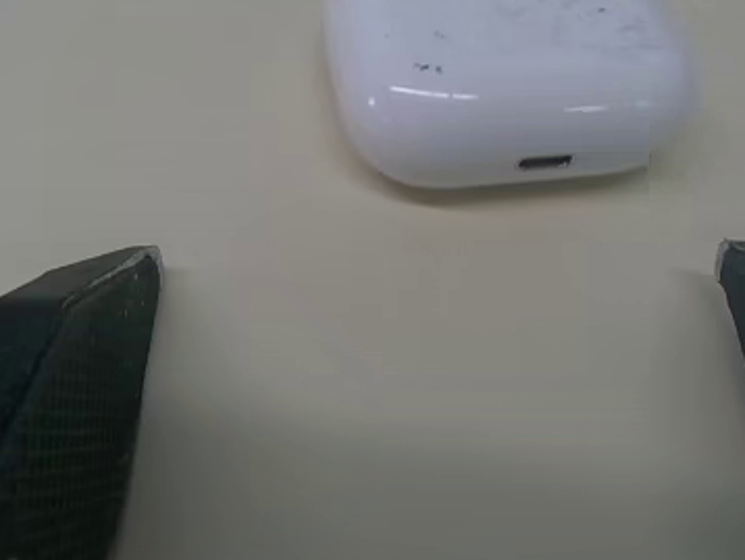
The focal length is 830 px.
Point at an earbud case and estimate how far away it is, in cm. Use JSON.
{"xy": [508, 59], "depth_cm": 10.9}
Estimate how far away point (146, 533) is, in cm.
8.7
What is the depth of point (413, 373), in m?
0.101
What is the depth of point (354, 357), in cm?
10.2
